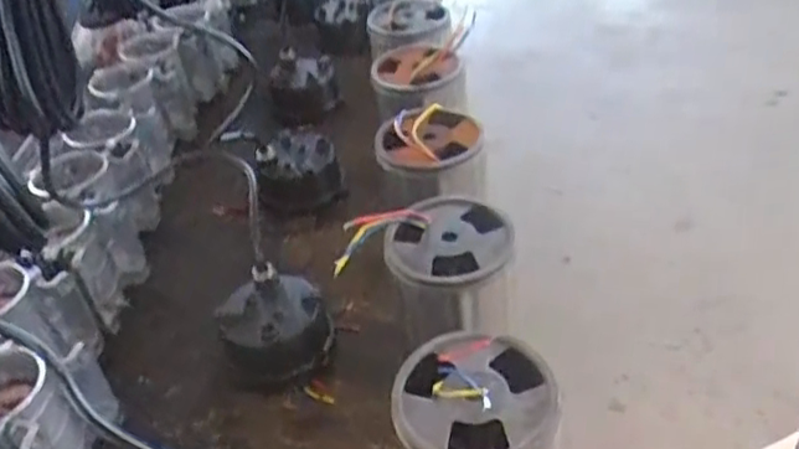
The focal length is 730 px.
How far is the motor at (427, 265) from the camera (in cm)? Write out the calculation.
Opposite edges: (335, 262), (511, 262)
Physical span ≈ 16.2 cm
Span in the image = 511 - 335 = 176 px
Distance = focal length * physical span / span in the image = 730 * 16.2 / 176 = 67.2 cm
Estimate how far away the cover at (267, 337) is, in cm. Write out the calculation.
Opposite edges: (222, 345), (329, 313)
Physical span ≈ 12.4 cm
Span in the image = sqrt((329 - 222)^2 + (345 - 313)^2) = 112 px
Distance = focal length * physical span / span in the image = 730 * 12.4 / 112 = 80.8 cm
